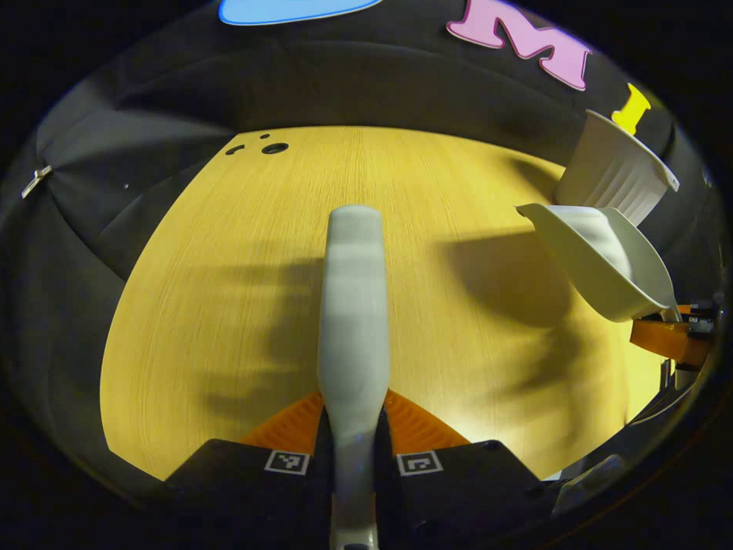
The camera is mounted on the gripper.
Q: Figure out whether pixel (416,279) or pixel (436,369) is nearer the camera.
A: pixel (436,369)
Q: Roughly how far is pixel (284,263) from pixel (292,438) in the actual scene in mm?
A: 200
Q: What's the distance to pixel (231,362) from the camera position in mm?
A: 182
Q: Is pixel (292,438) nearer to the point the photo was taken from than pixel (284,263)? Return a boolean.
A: True
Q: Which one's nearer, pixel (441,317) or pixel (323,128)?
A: pixel (441,317)
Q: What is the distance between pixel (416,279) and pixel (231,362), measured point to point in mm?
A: 198
